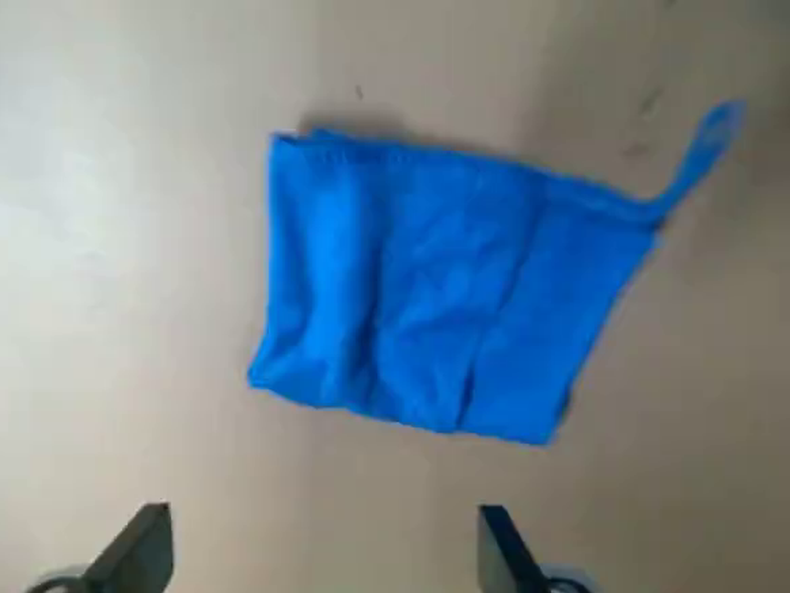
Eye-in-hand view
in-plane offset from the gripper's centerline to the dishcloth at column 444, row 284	right 5.1 centimeters, up 6.3 centimeters
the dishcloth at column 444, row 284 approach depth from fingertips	11.1 centimeters
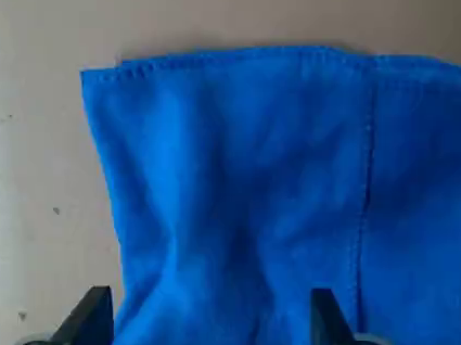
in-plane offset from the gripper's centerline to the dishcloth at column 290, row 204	right 3.2 centimeters, up 2.8 centimeters
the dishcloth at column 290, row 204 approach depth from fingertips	3.3 centimeters
